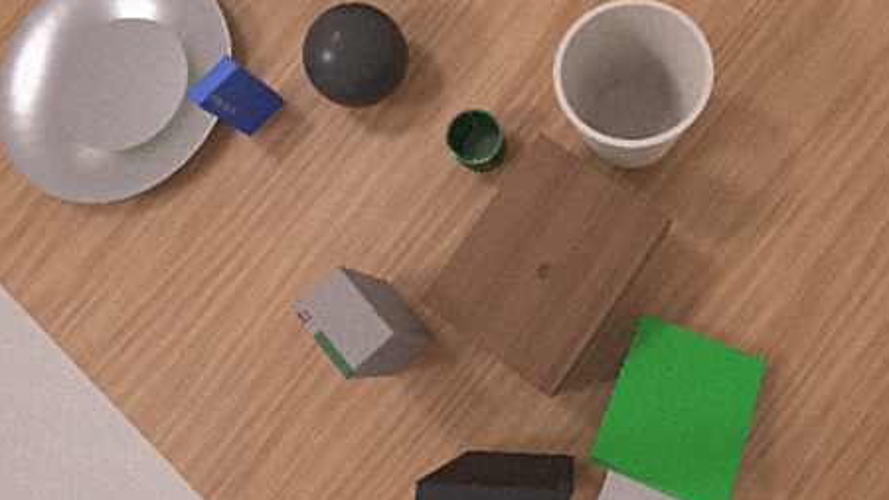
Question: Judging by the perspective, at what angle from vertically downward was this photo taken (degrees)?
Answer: 16

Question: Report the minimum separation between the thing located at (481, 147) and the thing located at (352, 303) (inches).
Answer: 2.9

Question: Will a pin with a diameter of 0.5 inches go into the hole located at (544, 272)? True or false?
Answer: False.

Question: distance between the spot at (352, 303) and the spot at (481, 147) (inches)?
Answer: 4.8

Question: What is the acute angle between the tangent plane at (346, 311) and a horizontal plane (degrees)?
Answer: 0

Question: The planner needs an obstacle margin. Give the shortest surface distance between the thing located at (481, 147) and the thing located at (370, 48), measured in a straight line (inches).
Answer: 1.4

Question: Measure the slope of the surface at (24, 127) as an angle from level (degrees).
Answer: 13

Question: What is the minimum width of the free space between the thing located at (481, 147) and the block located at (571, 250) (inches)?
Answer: 0.7

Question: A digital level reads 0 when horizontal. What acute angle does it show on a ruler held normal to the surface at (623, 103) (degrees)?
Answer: 90

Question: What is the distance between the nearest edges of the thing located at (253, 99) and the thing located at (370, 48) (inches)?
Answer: 1.0

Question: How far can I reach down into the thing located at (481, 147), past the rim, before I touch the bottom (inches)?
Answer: 0.9

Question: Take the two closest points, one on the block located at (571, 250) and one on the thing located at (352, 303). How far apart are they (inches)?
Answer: 0.5

